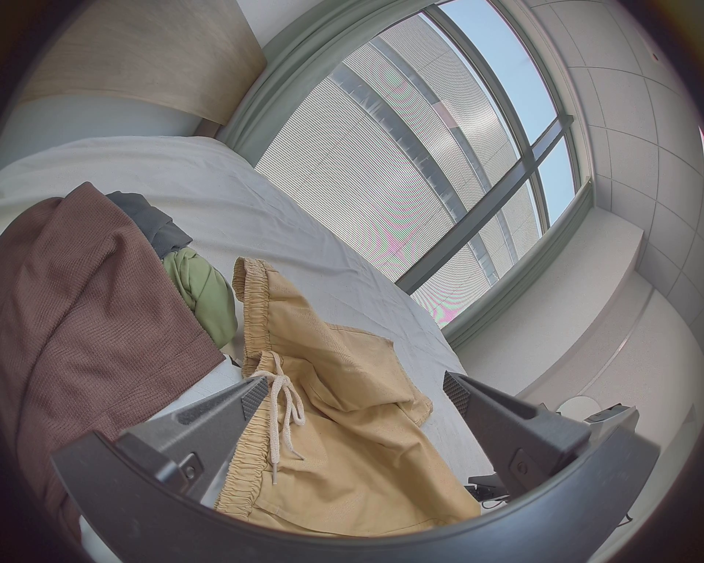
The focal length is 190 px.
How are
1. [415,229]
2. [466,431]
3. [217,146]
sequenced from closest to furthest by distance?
[466,431]
[217,146]
[415,229]

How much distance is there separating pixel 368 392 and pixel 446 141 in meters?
1.49

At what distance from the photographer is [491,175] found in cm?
119.3

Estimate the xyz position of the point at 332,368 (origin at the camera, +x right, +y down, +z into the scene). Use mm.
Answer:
(-21, 99, 204)

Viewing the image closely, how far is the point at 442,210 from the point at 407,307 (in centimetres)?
79.8

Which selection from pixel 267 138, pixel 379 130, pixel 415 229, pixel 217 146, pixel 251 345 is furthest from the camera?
pixel 415 229

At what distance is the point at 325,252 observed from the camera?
0.71 m

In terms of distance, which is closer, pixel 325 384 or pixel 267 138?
pixel 325 384

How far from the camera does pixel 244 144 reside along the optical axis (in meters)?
0.74

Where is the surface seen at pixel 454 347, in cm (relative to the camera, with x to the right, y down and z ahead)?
(110.3, 70.5, 182.0)

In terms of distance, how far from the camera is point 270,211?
0.59 m

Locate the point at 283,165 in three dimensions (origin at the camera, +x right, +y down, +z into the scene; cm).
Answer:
(-38.2, -65.9, 93.7)

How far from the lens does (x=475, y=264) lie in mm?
1504

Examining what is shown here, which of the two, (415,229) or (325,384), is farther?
(415,229)

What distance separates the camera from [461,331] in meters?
1.72

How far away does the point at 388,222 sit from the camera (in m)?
1.27

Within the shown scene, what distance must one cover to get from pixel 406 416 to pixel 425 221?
133.1 cm

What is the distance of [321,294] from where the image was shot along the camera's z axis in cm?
46.3

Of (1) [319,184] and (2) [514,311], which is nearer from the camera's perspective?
(1) [319,184]

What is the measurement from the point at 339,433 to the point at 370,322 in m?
0.37

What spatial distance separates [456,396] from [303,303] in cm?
18.4

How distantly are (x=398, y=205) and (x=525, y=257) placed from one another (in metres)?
1.43

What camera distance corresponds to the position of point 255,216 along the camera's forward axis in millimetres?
474
